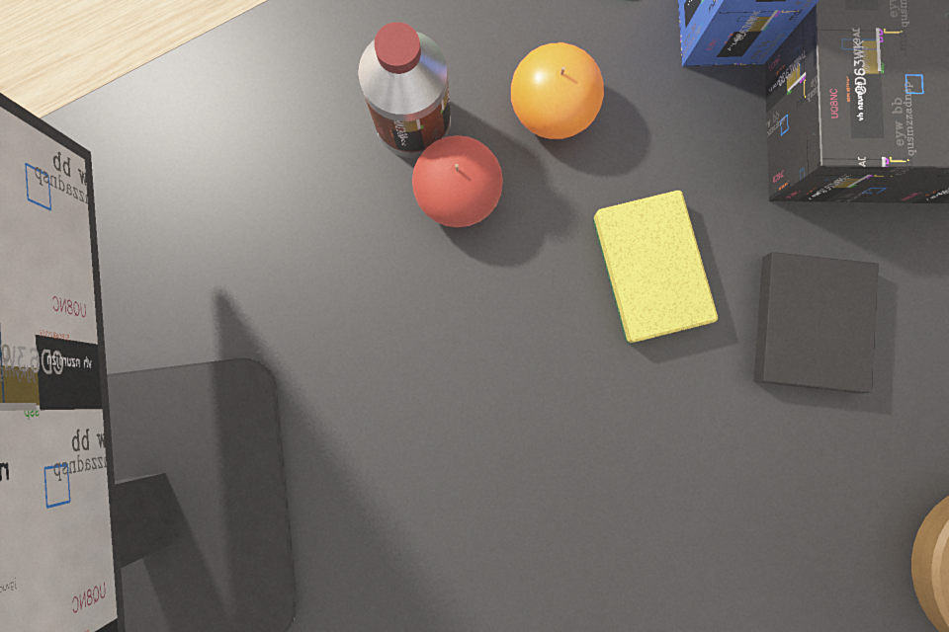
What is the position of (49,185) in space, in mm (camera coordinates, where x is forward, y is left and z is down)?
(466, 253, -78)

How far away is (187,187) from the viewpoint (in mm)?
645

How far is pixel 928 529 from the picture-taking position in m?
0.60

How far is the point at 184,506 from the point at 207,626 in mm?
93

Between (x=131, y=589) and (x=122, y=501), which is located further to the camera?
(x=131, y=589)

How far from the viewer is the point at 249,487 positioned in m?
0.61

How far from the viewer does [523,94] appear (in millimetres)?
598

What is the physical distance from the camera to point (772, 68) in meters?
0.64

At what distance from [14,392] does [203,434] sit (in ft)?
0.71

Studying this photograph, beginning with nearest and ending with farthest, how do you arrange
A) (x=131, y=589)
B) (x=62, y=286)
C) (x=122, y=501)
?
1. (x=62, y=286)
2. (x=122, y=501)
3. (x=131, y=589)

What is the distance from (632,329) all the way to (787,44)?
0.833 ft

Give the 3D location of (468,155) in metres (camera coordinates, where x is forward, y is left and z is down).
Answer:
(0.584, 0.005, -0.120)

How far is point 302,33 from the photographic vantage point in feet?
2.17

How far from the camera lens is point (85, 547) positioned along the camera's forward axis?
45.6 centimetres

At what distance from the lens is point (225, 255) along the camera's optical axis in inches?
25.16

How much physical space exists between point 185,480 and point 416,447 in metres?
0.18

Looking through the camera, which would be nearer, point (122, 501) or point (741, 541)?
point (122, 501)
